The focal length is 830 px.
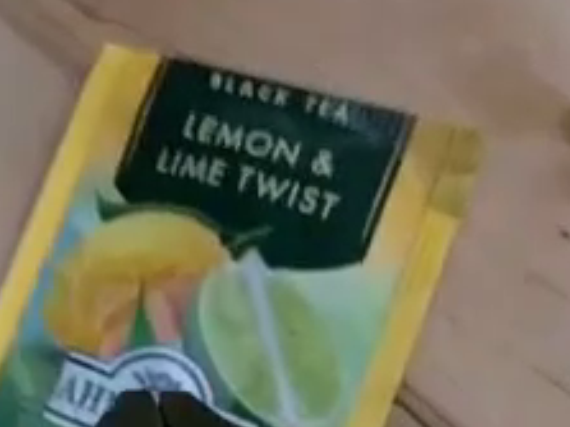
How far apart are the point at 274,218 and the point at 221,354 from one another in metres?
0.023

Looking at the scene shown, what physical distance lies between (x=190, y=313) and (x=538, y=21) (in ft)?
0.235

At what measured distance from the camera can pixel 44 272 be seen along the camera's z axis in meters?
0.139

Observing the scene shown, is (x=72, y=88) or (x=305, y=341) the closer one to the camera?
(x=305, y=341)

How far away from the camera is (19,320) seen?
0.136m

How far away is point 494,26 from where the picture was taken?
0.479 ft

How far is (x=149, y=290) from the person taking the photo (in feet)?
0.445

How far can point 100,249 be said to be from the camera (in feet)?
0.455

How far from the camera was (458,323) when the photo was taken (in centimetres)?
13.2

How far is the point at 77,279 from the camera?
0.137 m

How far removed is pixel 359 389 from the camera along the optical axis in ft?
0.417

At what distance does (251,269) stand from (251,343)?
0.012 metres

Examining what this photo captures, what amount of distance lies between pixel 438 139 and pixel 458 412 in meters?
0.042

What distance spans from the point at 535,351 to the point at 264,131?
5.3 cm

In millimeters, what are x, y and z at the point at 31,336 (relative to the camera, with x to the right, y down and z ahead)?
(-43, 21, 135)

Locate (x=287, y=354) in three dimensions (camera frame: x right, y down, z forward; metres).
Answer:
(0.000, 0.022, 0.129)

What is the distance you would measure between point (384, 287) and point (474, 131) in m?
0.029

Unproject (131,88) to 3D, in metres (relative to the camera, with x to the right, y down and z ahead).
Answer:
(-0.027, -0.022, 0.147)

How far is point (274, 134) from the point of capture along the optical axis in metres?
0.142
